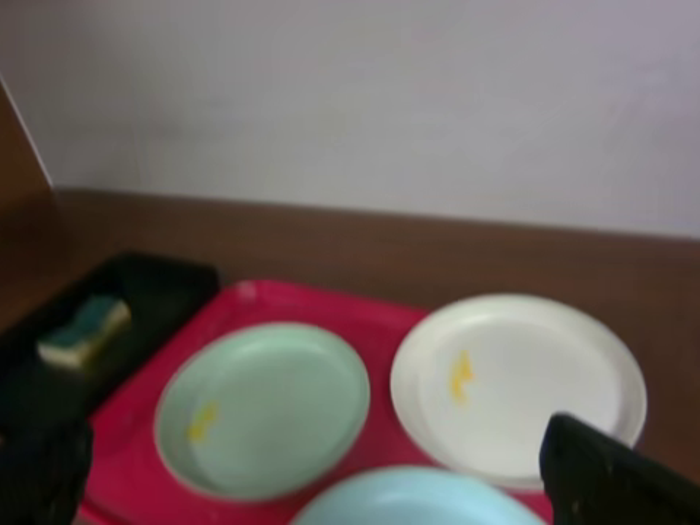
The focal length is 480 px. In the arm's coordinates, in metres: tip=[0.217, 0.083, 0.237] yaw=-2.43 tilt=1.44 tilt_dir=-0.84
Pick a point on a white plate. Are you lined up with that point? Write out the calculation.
White plate: pixel (511, 359)
Where the gripper would land, going straight down: below the image
Offset right in the image ≈ 0.135 m
Offset up in the image ≈ 0.241 m
Image right, in the arm's axes = (cos(yaw), sin(yaw)) = (cos(-2.43), sin(-2.43)) = (-0.757, -0.653)
Image up, in the arm's axes = (-sin(yaw), cos(yaw)) = (0.653, -0.757)
Move = offset right × image right + offset up × image up = 0.135 × (-0.757, -0.653) + 0.241 × (0.653, -0.757) = (0.055, -0.271) m
Goal = tip + move = (0.217, 0.083) + (0.055, -0.271) = (0.272, -0.188) m
Length of the move = √(0.055² + (-0.271)²) = 0.277 m
Lined up (within 0.02 m)? 0.277 ≥ 0.02, so no
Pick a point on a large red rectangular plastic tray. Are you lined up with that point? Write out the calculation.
Large red rectangular plastic tray: pixel (134, 495)
Where the gripper would land, going straight down: below the image
Offset right in the image ≈ -0.181 m
Offset up in the image ≈ 0.150 m
Image right, in the arm's axes = (cos(yaw), sin(yaw)) = (cos(-2.43), sin(-2.43)) = (-0.757, -0.653)
Image up, in the arm's axes = (-sin(yaw), cos(yaw)) = (0.653, -0.757)
Move = offset right × image right + offset up × image up = -0.181 × (-0.757, -0.653) + 0.150 × (0.653, -0.757) = (0.235, 0.005) m
Goal = tip + move = (0.217, 0.083) + (0.235, 0.005) = (0.452, 0.088) m
Length of the move = √(0.235² + 0.005²) = 0.235 m
Lined up (within 0.02 m)? 0.235 ≥ 0.02, so no
